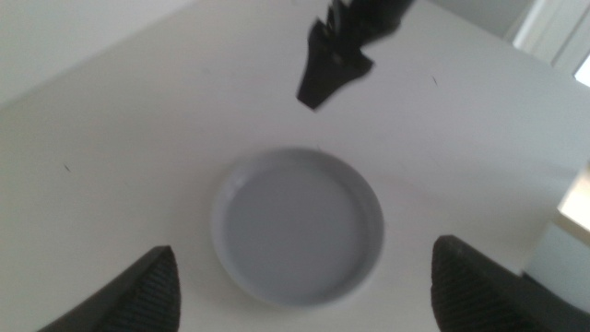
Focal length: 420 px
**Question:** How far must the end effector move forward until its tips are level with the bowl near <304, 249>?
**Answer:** 29.7 cm

